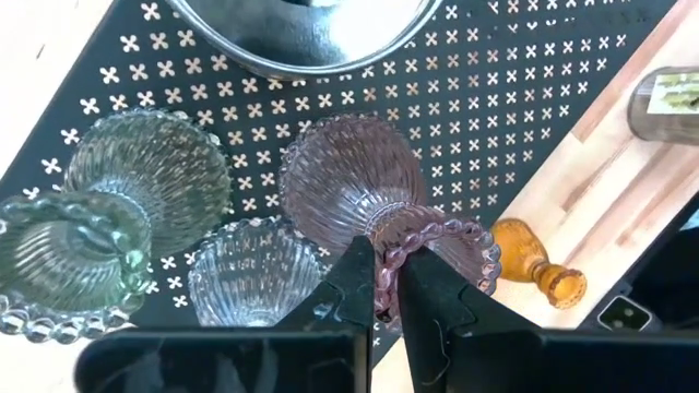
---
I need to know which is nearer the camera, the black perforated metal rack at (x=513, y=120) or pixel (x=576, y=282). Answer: the black perforated metal rack at (x=513, y=120)
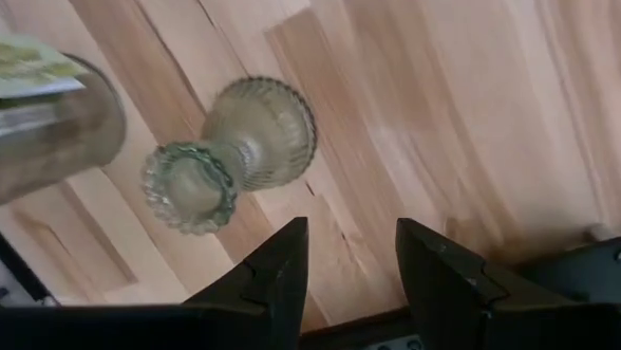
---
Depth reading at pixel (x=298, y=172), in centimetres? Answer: 21.5 cm
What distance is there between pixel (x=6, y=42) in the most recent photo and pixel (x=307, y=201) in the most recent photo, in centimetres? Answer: 17.9 cm
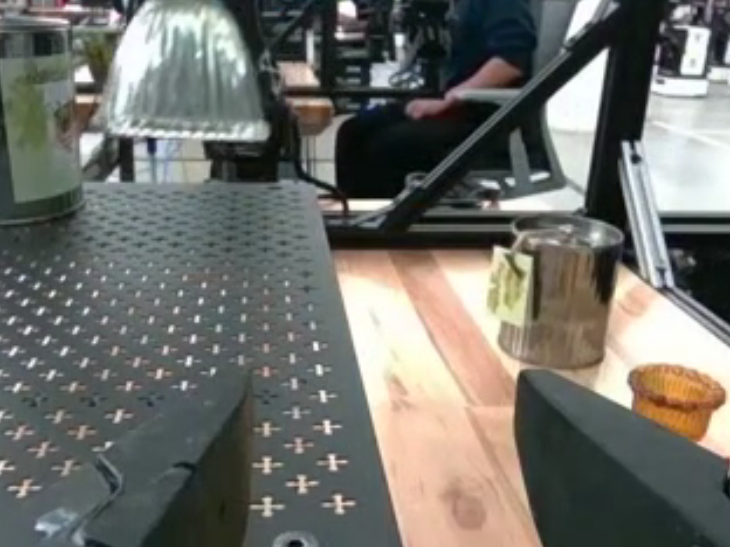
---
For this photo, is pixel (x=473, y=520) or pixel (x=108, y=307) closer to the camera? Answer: pixel (x=108, y=307)
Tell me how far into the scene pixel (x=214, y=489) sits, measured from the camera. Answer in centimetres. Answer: 7.9 cm
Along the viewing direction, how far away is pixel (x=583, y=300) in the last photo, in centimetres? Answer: 53.2 cm
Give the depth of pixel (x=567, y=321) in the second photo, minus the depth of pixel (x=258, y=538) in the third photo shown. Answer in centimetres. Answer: -11.4 cm
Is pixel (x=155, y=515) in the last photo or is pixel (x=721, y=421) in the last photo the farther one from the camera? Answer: pixel (x=721, y=421) in the last photo
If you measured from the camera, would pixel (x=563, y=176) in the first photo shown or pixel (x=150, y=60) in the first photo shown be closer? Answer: pixel (x=150, y=60) in the first photo shown
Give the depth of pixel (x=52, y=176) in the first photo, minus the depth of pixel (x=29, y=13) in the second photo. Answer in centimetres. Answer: -7.0 cm
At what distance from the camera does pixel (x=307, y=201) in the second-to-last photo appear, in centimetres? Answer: 22.8 cm
